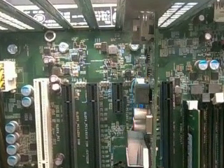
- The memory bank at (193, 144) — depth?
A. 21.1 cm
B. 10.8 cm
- A
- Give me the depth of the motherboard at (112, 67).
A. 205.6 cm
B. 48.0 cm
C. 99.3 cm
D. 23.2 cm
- D
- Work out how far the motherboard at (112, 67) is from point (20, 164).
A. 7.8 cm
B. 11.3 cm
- B
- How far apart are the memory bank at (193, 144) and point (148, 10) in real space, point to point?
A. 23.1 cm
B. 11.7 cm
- B
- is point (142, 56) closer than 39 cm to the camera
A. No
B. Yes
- B
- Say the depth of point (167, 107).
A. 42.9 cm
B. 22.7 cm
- B
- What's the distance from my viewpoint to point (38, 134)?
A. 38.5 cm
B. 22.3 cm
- B
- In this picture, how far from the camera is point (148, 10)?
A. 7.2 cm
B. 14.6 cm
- B
